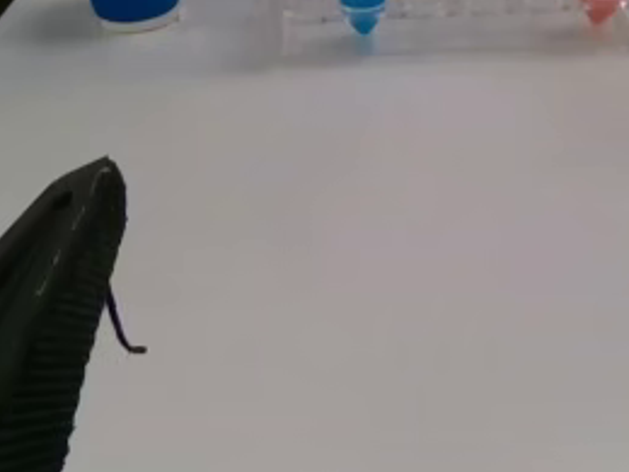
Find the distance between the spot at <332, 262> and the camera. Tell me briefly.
In this image, the depth of the spot at <332, 262> is roughly 356 mm.
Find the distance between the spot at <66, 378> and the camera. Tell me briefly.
In this image, the depth of the spot at <66, 378> is roughly 95 mm.
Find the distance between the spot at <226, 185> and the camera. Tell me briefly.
In this image, the depth of the spot at <226, 185> is roughly 404 mm.
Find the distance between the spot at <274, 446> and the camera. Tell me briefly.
In this image, the depth of the spot at <274, 446> is roughly 288 mm.
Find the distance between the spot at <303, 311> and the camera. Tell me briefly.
In this image, the depth of the spot at <303, 311> is roughly 336 mm.
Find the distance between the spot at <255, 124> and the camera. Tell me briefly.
In this image, the depth of the spot at <255, 124> is roughly 442 mm.
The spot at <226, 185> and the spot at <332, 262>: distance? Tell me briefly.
The Euclidean distance from the spot at <226, 185> to the spot at <332, 262> measures 81 mm.
